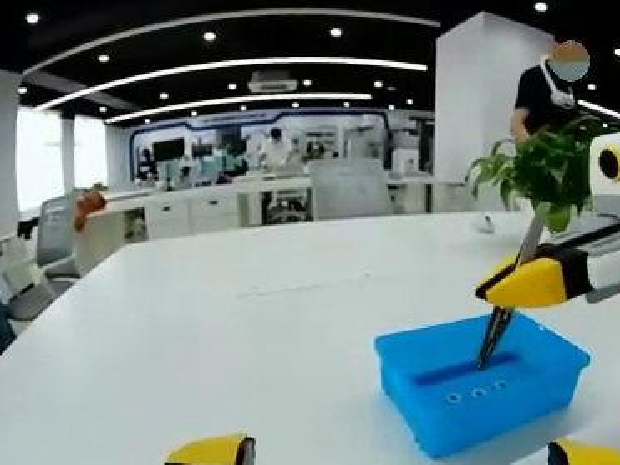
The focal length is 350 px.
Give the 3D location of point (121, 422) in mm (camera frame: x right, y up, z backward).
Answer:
(-202, -173, -279)

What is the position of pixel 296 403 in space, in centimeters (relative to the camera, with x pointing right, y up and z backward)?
(-1.9, -15.7, -30.3)

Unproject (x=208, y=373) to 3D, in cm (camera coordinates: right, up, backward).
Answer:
(-12.1, -15.0, -36.1)

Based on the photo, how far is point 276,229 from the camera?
3.584ft

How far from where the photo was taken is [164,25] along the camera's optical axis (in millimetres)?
3189

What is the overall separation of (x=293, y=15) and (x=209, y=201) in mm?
2441

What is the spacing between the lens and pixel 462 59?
2936mm

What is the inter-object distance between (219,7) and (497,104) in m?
2.930

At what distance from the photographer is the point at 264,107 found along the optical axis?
5.353 metres

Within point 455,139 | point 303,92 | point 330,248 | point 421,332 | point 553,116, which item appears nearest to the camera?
point 421,332

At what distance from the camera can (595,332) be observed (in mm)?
335

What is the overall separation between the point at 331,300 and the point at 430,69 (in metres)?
5.041

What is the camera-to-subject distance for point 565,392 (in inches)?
8.68

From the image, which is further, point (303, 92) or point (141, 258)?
point (303, 92)

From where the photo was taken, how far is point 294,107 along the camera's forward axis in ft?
17.322

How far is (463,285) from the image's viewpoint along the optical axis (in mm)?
550

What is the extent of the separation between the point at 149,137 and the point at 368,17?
13.769ft

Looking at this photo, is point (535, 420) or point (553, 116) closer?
point (535, 420)

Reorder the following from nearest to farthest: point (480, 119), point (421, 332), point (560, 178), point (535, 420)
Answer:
point (535, 420) → point (421, 332) → point (560, 178) → point (480, 119)

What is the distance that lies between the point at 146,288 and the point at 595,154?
0.734 metres

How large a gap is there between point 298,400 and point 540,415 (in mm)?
223

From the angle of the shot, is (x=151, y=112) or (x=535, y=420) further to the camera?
(x=151, y=112)

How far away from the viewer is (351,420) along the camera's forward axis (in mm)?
271
